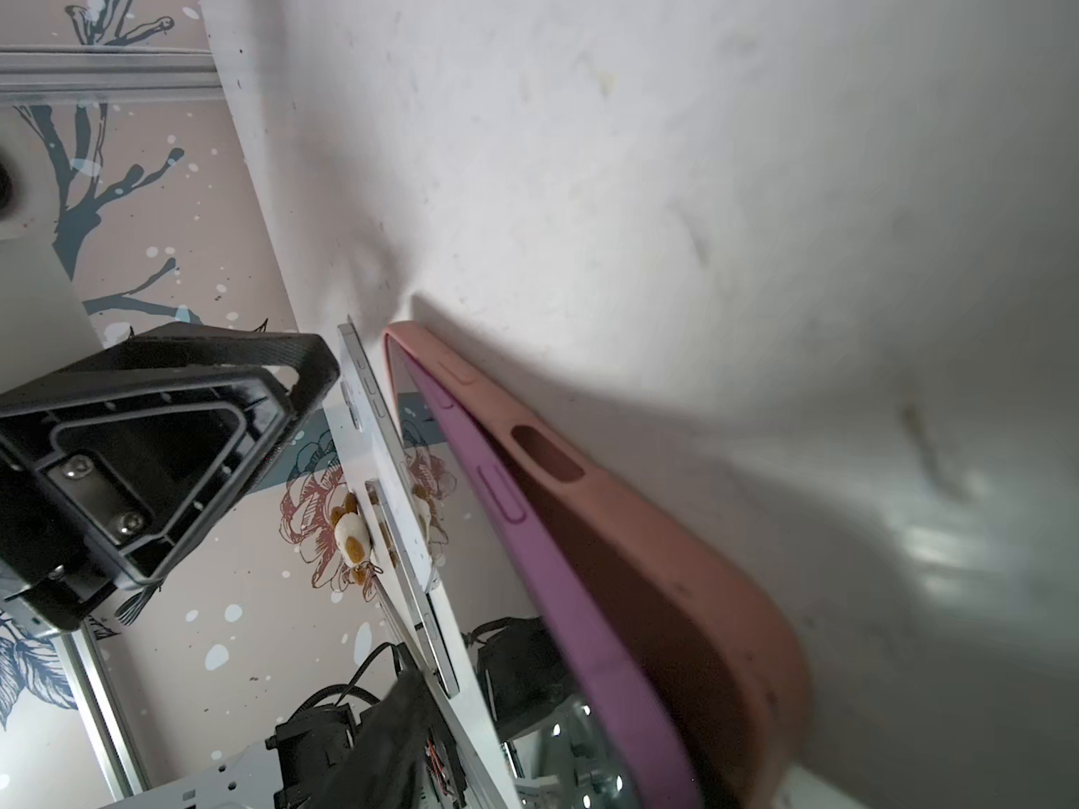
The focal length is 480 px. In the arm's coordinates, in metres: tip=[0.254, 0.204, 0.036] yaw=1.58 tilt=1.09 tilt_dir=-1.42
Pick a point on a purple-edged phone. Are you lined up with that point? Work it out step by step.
Purple-edged phone: at (548, 577)
Going straight down, the gripper lands at: (612, 641)
Offset right in the picture: about 0.005 m, after correcting for the viewing angle (in raw pixels, the point is left of the landing spot)
Offset up in the picture: about 0.038 m
Picture right, in the arm's axes = (cos(yaw), sin(yaw)) = (cos(1.58), sin(1.58)) = (-0.009, 1.000)
Picture up, in the arm's axes = (-sin(yaw), cos(yaw)) = (-1.000, -0.009)
Move = offset right * picture right + offset up * picture up = 0.005 * (-0.009, 1.000) + 0.038 * (-1.000, -0.009) = (-0.038, 0.005) m
Goal = tip + move = (0.254, 0.204) + (-0.038, 0.005) = (0.216, 0.209) m
Length of the move = sqrt((-0.038)^2 + 0.005^2) = 0.038 m
Lined up (within 0.02 m)? 0.038 >= 0.02, so no
